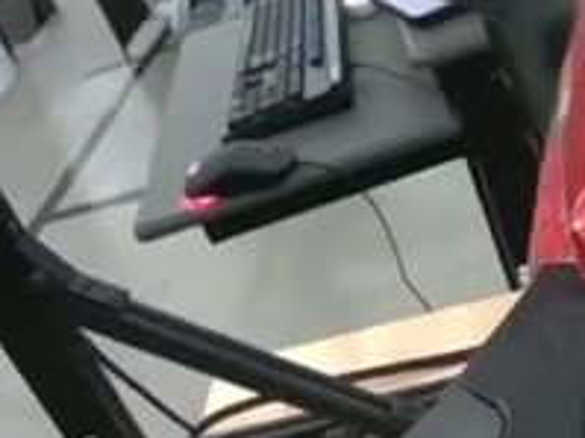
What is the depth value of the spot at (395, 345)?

approximately 32.3in

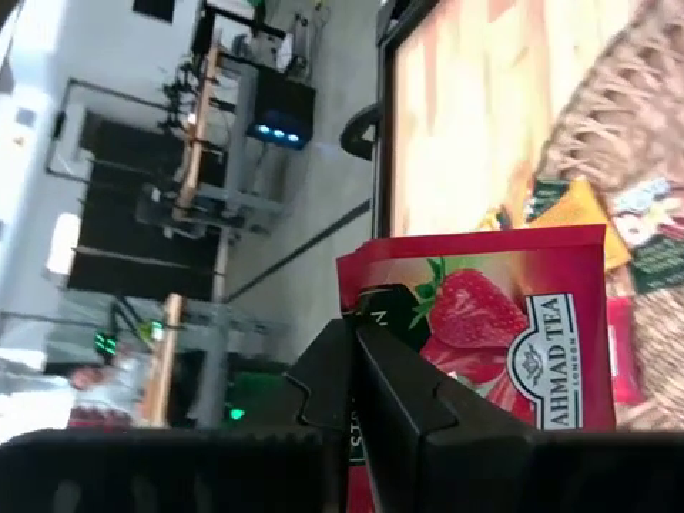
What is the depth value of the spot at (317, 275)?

approximately 114.9in

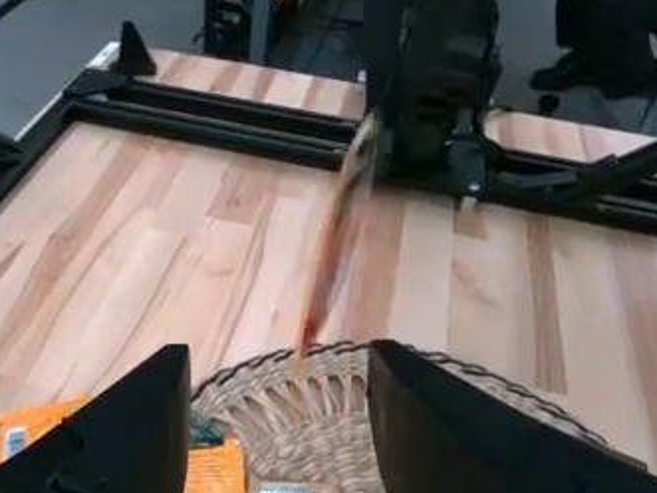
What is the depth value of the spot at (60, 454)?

approximately 2.5in

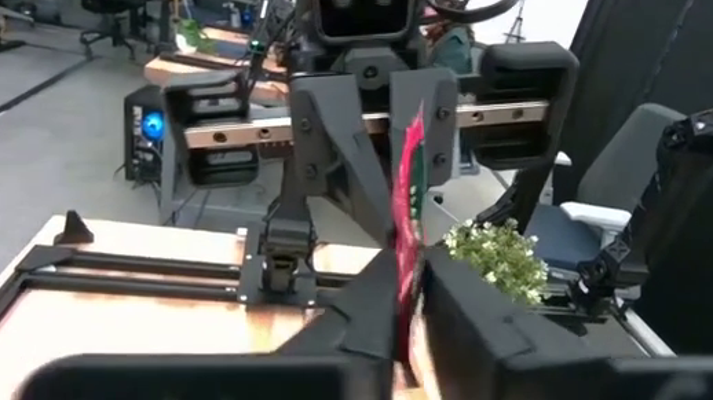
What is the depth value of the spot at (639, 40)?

approximately 96.0in

